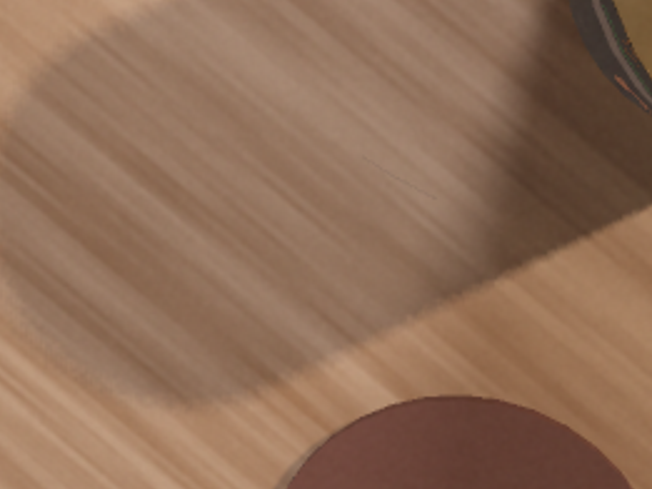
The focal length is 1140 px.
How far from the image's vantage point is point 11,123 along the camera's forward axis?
0.256 meters

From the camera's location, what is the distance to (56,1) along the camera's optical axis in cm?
24.9

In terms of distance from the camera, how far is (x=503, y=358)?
0.247 metres

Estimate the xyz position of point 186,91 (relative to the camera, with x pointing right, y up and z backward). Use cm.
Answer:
(-3.0, 3.3, -24.8)

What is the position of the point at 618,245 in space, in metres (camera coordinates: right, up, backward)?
(0.062, 0.000, -0.238)

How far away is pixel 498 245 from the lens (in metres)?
0.242

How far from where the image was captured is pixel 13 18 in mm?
251

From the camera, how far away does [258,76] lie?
0.802 ft

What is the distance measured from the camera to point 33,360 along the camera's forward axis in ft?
0.870

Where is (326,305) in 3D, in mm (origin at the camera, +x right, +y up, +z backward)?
(0, -14, -251)

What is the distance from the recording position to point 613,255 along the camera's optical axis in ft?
0.783

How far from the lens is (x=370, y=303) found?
0.249 metres
